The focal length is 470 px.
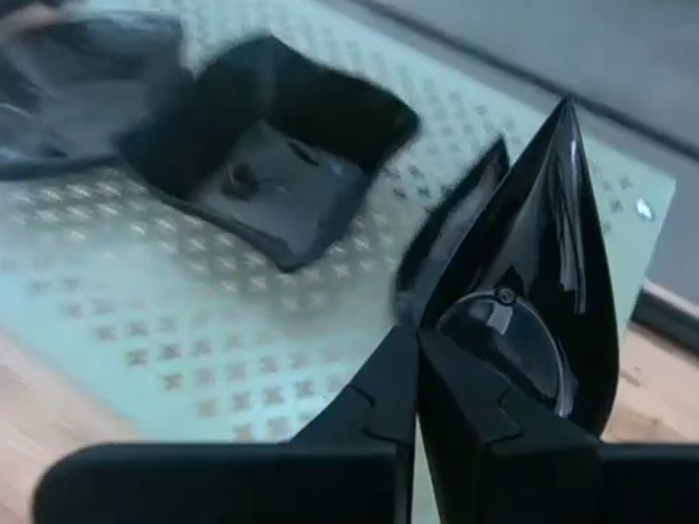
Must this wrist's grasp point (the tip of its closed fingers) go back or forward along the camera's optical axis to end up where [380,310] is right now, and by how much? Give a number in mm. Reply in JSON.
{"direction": "forward", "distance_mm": 86}

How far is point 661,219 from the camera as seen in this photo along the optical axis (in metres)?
0.226

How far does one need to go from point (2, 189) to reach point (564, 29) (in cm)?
224.4

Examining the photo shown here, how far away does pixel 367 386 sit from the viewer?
75 mm

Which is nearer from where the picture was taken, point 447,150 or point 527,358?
point 527,358

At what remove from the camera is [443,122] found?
250 millimetres

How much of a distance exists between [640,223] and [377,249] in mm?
131

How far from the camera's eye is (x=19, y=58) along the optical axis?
22.7 centimetres

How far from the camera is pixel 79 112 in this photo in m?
0.214

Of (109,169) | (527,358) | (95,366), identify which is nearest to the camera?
(527,358)

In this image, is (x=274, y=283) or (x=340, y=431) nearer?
(x=340, y=431)

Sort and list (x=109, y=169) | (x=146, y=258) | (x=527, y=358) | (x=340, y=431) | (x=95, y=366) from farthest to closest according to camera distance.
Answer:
(x=109, y=169)
(x=146, y=258)
(x=95, y=366)
(x=527, y=358)
(x=340, y=431)

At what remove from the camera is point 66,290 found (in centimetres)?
19.3

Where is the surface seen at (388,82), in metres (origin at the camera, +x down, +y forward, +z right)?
(-0.100, 0.263, 0.022)

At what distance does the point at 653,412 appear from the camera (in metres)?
0.327

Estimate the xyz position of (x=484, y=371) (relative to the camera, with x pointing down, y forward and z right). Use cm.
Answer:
(1.9, 8.1, 2.3)

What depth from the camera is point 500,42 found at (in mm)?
1881

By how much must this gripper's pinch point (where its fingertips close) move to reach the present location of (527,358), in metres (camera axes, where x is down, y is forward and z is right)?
(0.005, 0.007, 0.028)

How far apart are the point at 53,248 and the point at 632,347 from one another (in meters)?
0.379

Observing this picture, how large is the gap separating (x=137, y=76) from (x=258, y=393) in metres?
0.156

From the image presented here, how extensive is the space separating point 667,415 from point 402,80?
0.979 feet

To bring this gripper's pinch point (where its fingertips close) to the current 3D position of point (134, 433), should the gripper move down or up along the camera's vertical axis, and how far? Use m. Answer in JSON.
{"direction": "down", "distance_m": 0.040}

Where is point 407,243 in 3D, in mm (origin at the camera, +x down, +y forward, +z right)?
(-8, 211, 26)

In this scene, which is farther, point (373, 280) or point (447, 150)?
point (447, 150)

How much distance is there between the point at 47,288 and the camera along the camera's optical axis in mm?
193

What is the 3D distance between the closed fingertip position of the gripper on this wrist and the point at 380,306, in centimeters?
8.7

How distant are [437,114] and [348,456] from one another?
0.796 ft
